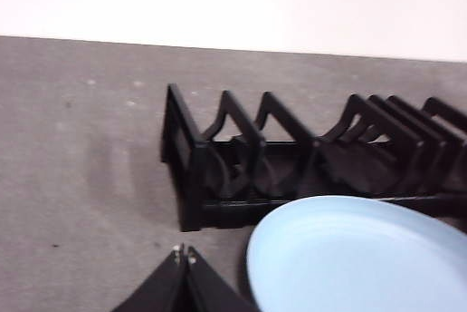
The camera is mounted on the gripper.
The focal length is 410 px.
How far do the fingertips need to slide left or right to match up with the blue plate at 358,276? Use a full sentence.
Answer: The TCP must translate sideways to align with the blue plate at 358,276, by 12.9 centimetres to the right.
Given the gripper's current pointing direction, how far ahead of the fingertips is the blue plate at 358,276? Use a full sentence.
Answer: Along the gripper's pointing direction, the blue plate at 358,276 lies ahead of the fingertips by 14.7 centimetres.
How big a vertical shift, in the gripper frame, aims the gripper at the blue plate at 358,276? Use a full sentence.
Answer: In the eye-in-hand camera, the up/down gap between the gripper's aim and the blue plate at 358,276 is 10.4 centimetres down.
